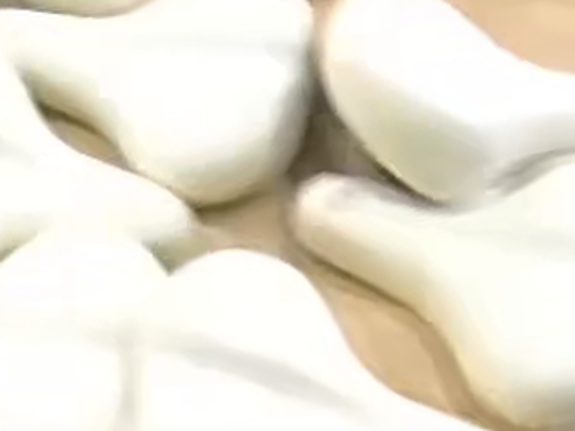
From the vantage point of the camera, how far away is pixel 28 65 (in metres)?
0.998

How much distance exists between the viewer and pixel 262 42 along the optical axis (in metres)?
1.002

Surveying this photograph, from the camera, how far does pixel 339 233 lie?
3.132ft

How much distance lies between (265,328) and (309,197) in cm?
12.9

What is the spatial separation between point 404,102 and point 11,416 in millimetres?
340

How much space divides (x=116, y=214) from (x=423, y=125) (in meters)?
0.219

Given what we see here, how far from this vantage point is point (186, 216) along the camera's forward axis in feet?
3.079

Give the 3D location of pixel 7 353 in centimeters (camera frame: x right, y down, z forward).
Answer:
(-17.9, 8.8, 87.6)

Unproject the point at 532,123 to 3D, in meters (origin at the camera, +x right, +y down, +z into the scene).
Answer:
(0.172, -0.065, 0.989)

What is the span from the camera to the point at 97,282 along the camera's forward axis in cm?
89.5

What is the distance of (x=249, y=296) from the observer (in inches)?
34.87

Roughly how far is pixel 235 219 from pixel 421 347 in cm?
15.9

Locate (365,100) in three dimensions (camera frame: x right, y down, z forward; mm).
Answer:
(53, -79, 956)

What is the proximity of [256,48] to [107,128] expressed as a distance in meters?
0.123

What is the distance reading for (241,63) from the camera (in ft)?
3.267

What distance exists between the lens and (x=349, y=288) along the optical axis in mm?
959

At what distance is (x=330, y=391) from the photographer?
0.837 meters
